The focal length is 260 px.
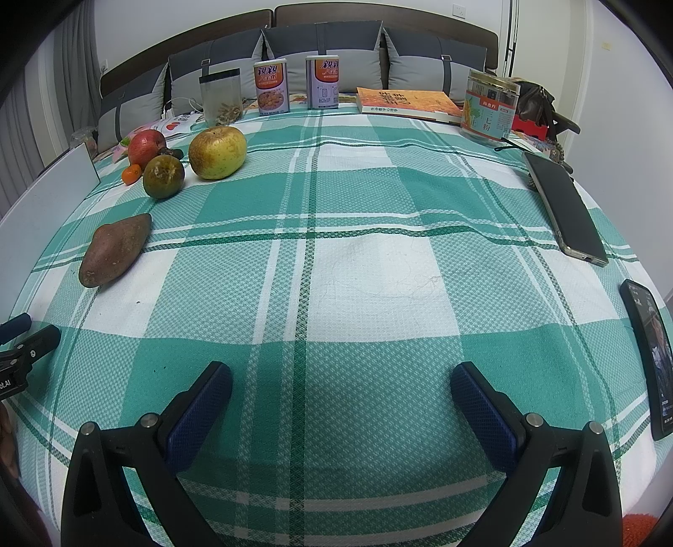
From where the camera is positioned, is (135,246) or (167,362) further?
(135,246)

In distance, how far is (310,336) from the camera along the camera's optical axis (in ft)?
0.400

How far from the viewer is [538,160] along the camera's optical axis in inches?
8.76

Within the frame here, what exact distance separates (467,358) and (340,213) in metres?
0.130

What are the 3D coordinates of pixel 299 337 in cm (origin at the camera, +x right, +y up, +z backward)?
(-1.9, -2.3, -12.2)

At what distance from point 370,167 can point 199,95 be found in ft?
4.229

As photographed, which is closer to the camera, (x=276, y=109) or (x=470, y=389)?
(x=470, y=389)

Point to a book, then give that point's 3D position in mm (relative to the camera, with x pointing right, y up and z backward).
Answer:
(408,103), at (129, 352, -387)

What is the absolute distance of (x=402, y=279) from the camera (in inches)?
5.68

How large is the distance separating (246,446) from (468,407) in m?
0.091

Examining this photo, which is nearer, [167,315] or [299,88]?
[167,315]

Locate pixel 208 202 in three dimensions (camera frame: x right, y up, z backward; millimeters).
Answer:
(-119, 79, -203)

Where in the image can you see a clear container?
(221, 97)

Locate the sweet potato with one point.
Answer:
(116, 250)

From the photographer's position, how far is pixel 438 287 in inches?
5.53

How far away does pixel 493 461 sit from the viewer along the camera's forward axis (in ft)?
0.198

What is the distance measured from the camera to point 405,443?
0.090 metres

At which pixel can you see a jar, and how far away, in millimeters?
(490, 110), 277 millimeters

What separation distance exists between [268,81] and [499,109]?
0.401m

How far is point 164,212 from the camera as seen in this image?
0.651 feet

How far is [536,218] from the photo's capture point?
192mm
